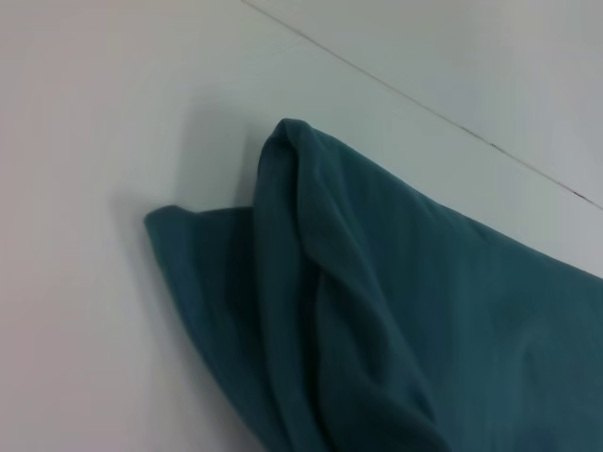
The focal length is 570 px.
[request] If I'm looking through this camera, how far away is point (75,270) in centimetres? Just the number.
[reply] 19
[request] What depth would a depth sensor at the camera report for point (157,309) in centimetres? Just the number.
[reply] 20
[request] please estimate depth for point (109,428)
(Unit: centimetres) Just the number.
[reply] 18
[request] Can you estimate how far point (166,316) is from point (109,428) in centimetres? Just the number.
[reply] 4
[request] Distance from camera to point (166,316): does it exceed 10 cm?
[reply] Yes.
